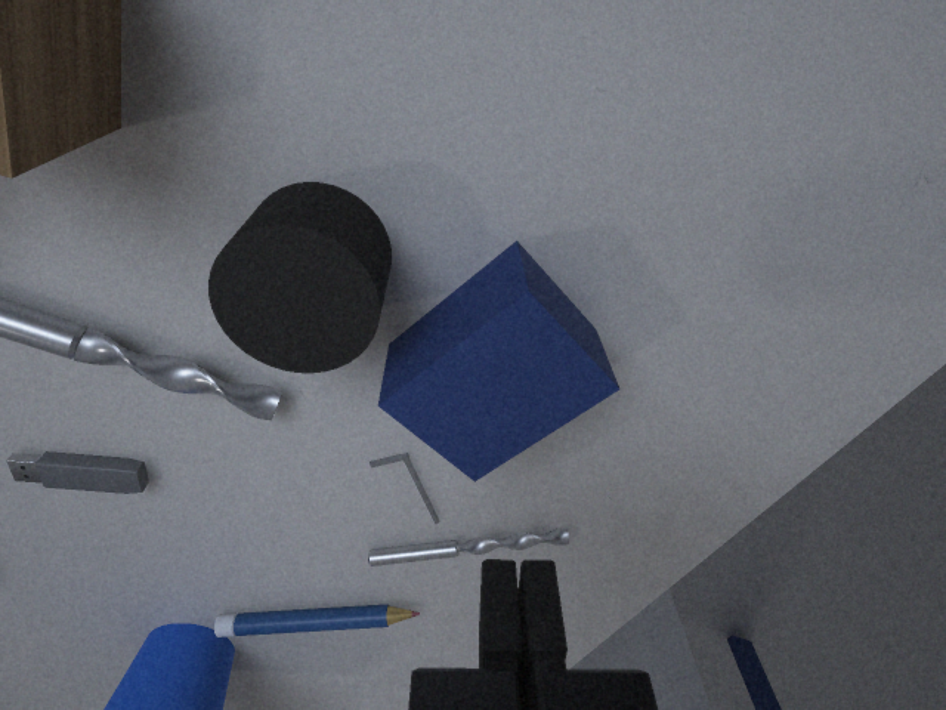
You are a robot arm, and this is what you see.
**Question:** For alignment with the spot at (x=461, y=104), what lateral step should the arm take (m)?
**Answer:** left: 0.011 meters

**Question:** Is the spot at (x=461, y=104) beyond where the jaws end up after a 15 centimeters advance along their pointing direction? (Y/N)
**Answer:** N

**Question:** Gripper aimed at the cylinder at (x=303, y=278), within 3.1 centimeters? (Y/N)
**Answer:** N

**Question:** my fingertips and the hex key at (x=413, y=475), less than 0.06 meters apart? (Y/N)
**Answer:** N

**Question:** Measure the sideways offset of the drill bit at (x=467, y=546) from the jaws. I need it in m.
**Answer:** left: 0.010 meters

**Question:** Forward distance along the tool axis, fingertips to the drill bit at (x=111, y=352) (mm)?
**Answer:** about 98 millimeters

